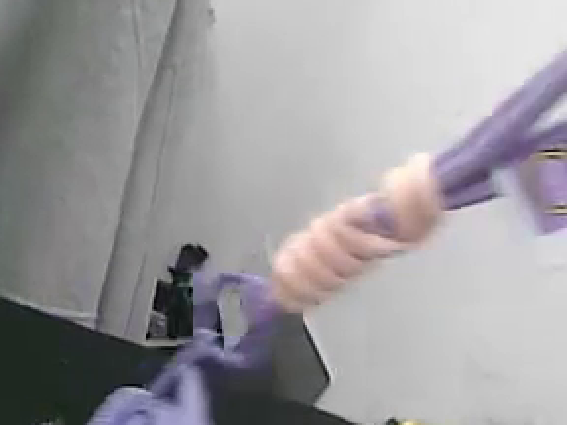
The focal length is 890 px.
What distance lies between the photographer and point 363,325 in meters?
1.388

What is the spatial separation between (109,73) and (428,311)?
75.6 centimetres

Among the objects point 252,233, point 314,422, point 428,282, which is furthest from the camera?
point 252,233

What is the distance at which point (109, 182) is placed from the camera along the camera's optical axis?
0.660 metres

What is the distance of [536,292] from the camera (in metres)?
1.129

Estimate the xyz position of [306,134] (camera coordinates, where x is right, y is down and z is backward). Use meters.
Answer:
(0.044, -0.153, -1.794)

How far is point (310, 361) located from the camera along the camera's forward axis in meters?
1.466

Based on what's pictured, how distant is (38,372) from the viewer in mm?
458

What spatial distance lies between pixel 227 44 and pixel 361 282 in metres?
0.637

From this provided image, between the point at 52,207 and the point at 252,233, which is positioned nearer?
the point at 52,207

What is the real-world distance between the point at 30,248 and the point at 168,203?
0.132m

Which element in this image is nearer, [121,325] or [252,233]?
[121,325]

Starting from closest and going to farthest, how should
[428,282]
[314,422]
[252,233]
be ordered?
[314,422]
[428,282]
[252,233]

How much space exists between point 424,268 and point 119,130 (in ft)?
2.470

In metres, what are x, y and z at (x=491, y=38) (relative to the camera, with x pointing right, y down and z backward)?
(0.302, -0.259, -1.407)

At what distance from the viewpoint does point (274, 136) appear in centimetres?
188.6

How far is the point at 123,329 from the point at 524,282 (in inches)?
22.55

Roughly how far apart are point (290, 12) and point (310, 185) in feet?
1.192

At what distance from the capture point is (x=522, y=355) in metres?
1.107

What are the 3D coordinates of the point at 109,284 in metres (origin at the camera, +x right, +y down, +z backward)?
(-0.141, 0.059, -0.721)

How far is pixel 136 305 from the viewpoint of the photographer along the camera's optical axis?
781mm

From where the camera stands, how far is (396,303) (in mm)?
1343
